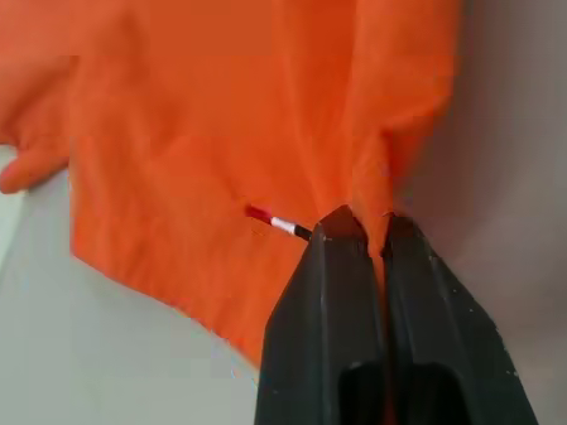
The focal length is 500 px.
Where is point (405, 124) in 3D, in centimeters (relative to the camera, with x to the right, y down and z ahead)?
(2.4, -1.8, 9.6)

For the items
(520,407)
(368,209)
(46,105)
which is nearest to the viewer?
(520,407)

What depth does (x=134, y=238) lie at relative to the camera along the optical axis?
8.09 inches

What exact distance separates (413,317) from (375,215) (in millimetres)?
20

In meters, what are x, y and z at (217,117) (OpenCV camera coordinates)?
(-0.026, -0.038, 0.198)

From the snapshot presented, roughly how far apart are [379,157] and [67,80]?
0.746 feet

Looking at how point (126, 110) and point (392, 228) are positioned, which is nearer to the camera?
point (392, 228)

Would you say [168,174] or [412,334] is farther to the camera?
[168,174]

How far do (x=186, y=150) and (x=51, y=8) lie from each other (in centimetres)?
15.7

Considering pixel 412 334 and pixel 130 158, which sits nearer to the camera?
pixel 412 334

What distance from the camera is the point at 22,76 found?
0.900ft

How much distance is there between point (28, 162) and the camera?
0.279m

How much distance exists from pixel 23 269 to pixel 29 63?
0.396 feet

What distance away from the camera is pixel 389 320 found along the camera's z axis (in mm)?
70

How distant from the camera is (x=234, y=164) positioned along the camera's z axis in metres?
0.181

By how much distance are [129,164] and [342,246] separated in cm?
16.0

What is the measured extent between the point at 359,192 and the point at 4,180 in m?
0.275

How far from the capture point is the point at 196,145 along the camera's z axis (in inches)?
7.78

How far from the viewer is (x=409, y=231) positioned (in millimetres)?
79

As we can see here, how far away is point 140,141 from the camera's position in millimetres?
216

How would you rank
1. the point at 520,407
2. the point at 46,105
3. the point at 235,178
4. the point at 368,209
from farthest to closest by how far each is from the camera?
1. the point at 46,105
2. the point at 235,178
3. the point at 368,209
4. the point at 520,407

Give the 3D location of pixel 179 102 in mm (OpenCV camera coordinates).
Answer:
(-44, -47, 213)

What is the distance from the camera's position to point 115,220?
0.694ft
